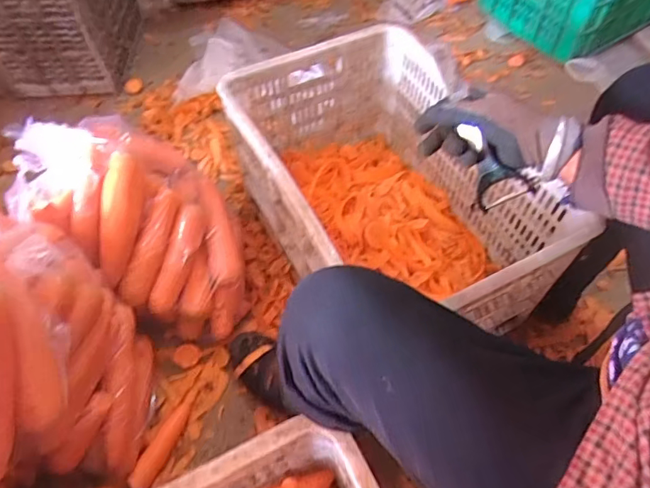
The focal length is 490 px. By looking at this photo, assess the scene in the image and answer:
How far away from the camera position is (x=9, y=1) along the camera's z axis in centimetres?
100.2

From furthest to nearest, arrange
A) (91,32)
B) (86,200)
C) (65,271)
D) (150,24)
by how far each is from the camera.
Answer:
(150,24)
(91,32)
(86,200)
(65,271)

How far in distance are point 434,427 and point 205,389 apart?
51.2cm

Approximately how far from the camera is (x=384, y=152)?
103.2 cm

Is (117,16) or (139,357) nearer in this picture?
(139,357)

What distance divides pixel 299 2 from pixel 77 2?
633 mm

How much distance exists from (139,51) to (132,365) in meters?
0.929

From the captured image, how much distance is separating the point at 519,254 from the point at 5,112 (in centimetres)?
124.4

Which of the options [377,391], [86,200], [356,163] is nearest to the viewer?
[377,391]

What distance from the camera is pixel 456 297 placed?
0.564 metres

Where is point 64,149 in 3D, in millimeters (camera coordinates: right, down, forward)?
(-386, -139, 719)

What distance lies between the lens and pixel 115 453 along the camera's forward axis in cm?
64.9

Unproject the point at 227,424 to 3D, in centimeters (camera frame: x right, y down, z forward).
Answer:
(-15.0, 28.0, 75.2)

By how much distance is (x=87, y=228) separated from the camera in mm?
678

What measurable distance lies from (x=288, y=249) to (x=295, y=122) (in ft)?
0.854

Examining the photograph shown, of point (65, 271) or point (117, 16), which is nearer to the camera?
point (65, 271)

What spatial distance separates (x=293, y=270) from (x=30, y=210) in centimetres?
41.9

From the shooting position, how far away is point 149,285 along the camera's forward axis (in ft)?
2.391

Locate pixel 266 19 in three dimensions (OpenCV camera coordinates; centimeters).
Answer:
(-16.7, -63.6, 137.9)

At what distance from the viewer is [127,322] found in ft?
2.242

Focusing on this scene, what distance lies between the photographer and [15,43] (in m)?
1.072

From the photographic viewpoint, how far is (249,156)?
0.834 meters

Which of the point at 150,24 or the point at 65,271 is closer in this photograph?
the point at 65,271
